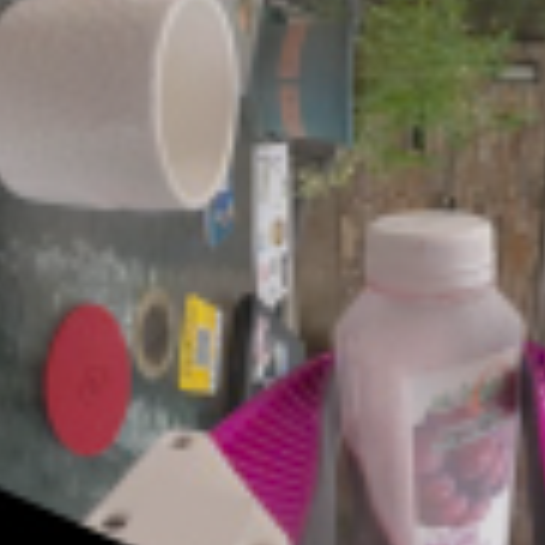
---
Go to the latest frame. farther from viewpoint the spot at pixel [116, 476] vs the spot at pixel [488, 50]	spot at pixel [488, 50]
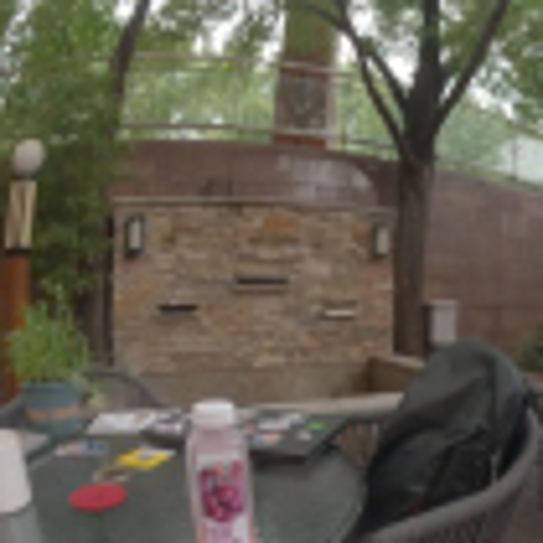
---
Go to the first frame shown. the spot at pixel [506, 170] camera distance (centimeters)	300.9
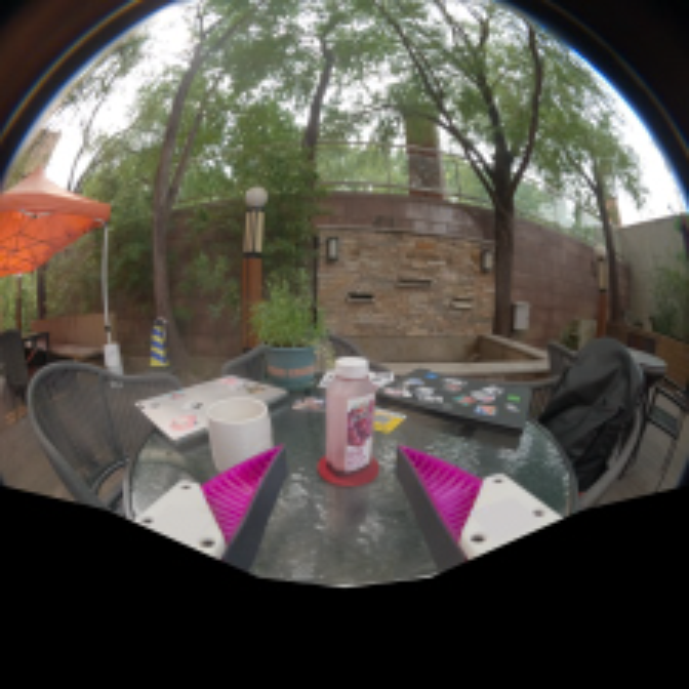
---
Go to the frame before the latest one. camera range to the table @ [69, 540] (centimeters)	41.3
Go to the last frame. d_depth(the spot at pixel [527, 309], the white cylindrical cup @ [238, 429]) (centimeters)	315.3
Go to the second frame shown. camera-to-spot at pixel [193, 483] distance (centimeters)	38.4
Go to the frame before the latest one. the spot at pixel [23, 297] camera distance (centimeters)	252.6
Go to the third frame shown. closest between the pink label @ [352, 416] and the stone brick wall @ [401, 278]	pink label
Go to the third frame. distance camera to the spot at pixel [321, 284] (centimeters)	336.0
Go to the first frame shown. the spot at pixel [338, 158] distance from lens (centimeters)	55.6
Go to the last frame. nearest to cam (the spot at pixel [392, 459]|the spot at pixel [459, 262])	spot at pixel [392, 459]
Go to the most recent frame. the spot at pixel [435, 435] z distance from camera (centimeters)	45.5
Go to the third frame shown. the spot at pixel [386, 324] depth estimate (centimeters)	344.0
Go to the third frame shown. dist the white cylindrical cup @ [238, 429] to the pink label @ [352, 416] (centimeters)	14.4
